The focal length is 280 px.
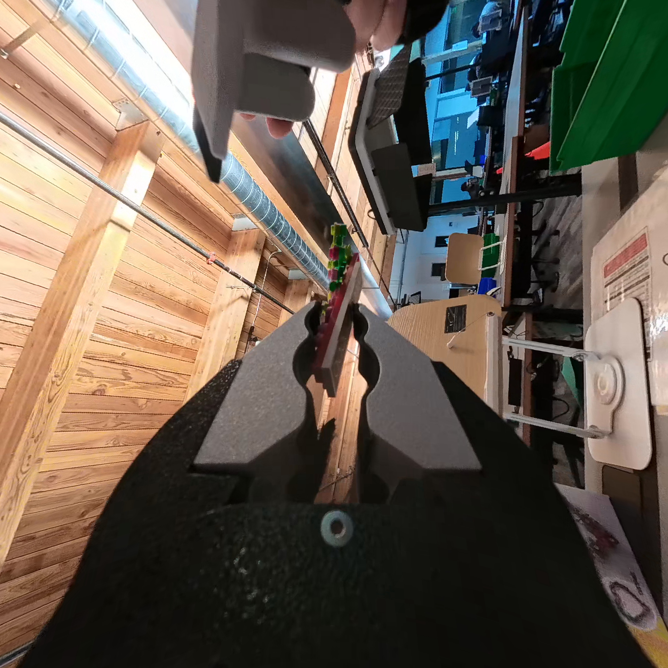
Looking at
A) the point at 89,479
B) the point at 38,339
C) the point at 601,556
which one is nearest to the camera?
the point at 601,556

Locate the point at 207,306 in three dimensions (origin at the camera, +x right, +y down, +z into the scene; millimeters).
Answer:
(-1335, -293, 2966)

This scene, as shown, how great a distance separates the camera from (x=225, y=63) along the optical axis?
0.320ft

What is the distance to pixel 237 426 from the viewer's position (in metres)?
0.072

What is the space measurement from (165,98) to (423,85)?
175.6 centimetres

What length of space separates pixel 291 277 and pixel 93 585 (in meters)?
4.359

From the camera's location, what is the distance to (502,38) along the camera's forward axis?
144.00 inches

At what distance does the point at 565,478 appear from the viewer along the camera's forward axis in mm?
2380

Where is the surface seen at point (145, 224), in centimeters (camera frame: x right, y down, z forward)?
(-155.5, -90.4, 230.8)

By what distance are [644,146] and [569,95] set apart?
0.166m

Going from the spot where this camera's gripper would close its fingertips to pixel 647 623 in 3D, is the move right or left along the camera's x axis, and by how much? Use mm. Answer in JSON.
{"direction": "right", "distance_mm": 323}

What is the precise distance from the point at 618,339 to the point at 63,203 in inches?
108.20

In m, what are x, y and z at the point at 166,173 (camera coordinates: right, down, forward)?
(-1.464, -1.404, 2.450)

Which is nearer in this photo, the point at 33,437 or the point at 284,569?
the point at 284,569

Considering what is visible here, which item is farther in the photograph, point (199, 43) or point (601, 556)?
point (601, 556)

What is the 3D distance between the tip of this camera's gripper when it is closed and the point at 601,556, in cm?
47.6

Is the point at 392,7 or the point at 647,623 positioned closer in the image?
the point at 392,7

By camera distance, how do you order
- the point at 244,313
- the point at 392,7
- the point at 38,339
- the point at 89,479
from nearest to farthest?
the point at 392,7 → the point at 38,339 → the point at 89,479 → the point at 244,313

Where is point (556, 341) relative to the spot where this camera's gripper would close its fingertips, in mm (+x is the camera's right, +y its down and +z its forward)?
(1290, 60, 1471)

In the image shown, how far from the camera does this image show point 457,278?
188.7cm

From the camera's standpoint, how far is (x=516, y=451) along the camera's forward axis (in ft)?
0.219

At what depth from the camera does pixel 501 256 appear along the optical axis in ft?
5.983

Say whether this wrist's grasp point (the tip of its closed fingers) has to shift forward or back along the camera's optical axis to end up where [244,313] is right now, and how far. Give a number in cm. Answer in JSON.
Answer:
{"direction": "forward", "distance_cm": 275.8}

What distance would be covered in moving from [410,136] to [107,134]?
2471mm

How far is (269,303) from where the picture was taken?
3.925m

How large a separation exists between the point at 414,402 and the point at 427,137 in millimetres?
803

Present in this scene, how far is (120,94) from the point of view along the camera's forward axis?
78.69 inches
